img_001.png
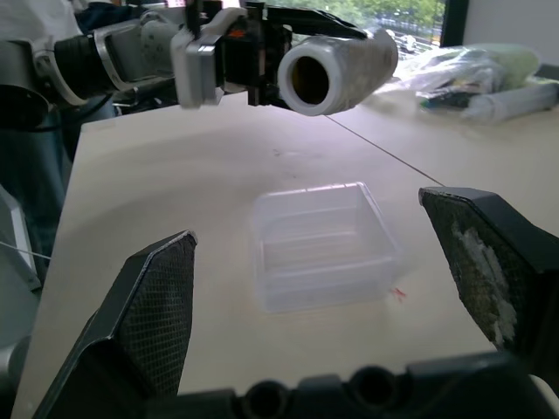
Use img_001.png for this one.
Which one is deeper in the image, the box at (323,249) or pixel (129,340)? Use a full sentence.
Of pixel (129,340) and the box at (323,249), the camera is farther from the box at (323,249).

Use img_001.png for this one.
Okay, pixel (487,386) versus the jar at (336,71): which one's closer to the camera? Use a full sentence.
Out of pixel (487,386) and the jar at (336,71), closest to the camera is pixel (487,386).

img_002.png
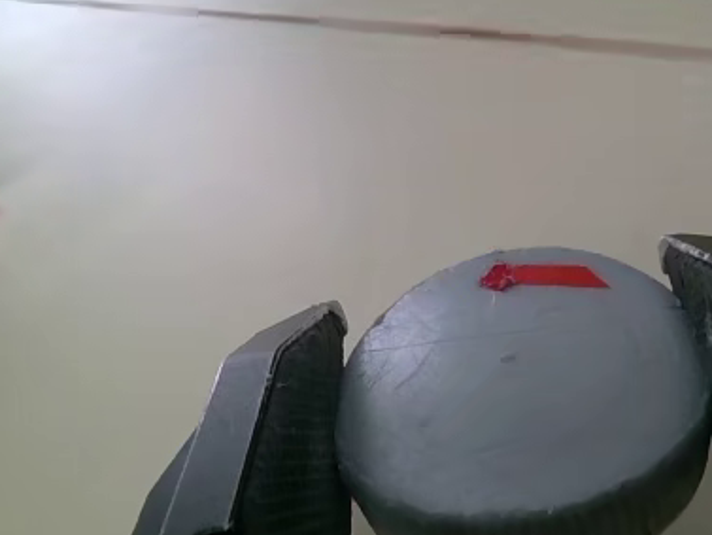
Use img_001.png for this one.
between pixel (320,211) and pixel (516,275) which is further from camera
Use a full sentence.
Of the pair pixel (320,211) and pixel (516,275), the one farther out is pixel (320,211).

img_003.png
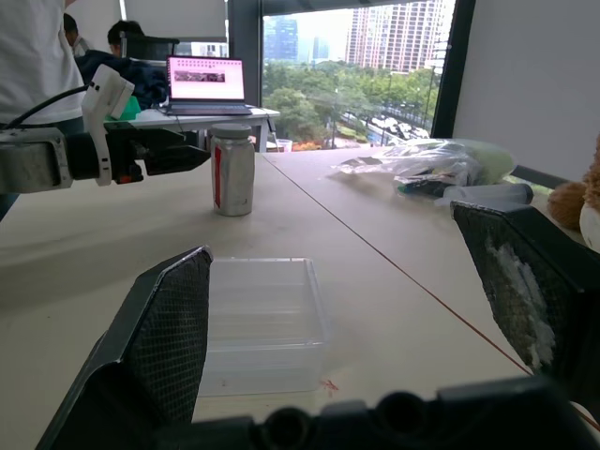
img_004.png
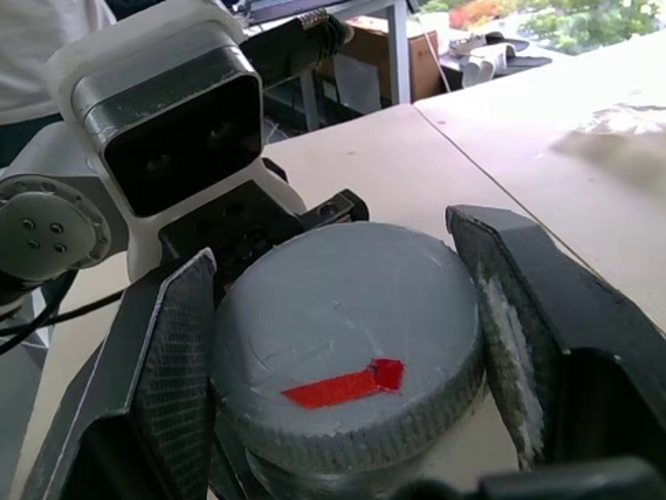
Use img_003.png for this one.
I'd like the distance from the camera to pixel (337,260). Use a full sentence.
The range from the camera to pixel (337,260) is 39.6 cm.

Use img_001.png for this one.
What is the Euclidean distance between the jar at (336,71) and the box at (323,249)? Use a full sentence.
Between the jar at (336,71) and the box at (323,249), the distance is 14.4 cm.

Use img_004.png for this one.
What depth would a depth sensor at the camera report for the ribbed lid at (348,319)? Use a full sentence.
Seen from the camera, the ribbed lid at (348,319) lies at a depth of 8.8 cm.

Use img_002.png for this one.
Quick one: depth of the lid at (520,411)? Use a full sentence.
The image puts the lid at (520,411) at a depth of 8.0 cm.

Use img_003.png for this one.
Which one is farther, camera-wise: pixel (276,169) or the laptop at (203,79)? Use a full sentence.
Out of pixel (276,169) and the laptop at (203,79), the one further from the camera is the laptop at (203,79).

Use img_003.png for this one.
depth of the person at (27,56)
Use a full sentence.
The z-distance from the camera to the person at (27,56) is 92.1 cm.

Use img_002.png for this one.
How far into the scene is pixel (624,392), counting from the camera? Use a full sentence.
The estimated depth of pixel (624,392) from the camera is 7.9 cm.

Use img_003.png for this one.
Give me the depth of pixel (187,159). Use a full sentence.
The depth at pixel (187,159) is 42.8 cm.

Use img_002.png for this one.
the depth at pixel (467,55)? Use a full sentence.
Relative to the camera, pixel (467,55) sits at a depth of 22.9 cm.

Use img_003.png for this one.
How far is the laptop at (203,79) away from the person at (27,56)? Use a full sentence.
The distance separating the laptop at (203,79) and the person at (27,56) is roughly 64.3 cm.

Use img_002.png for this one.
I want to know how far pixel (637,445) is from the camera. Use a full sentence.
The distance between the lens and pixel (637,445) is 7.4 cm.

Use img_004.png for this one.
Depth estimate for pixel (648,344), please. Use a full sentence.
Relative to the camera, pixel (648,344) sits at a depth of 6.6 cm.

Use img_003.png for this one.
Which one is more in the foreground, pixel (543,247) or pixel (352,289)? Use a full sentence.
Between pixel (543,247) and pixel (352,289), the one more in the foreground is pixel (543,247).

